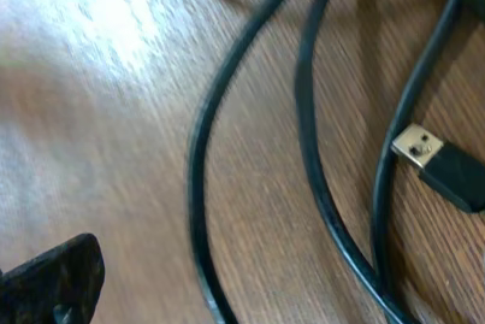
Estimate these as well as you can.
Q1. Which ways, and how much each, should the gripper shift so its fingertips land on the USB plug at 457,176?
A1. I'd say 5.1 centimeters to the right, 0.5 centimeters up and 3.2 centimeters forward.

